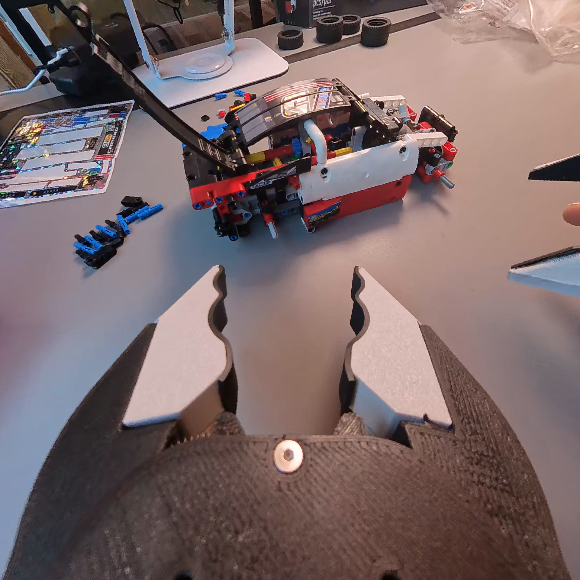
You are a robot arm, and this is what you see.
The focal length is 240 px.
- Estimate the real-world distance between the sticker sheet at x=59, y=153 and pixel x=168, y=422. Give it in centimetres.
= 39.9
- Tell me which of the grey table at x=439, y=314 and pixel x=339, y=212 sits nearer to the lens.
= grey table at x=439, y=314
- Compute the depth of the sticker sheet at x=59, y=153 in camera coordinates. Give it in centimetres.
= 29.8
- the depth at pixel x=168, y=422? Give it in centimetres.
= 6.0
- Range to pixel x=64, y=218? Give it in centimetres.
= 24.2
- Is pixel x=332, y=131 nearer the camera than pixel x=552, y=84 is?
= yes
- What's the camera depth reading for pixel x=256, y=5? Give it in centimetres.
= 145.6
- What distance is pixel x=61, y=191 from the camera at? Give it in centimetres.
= 25.9
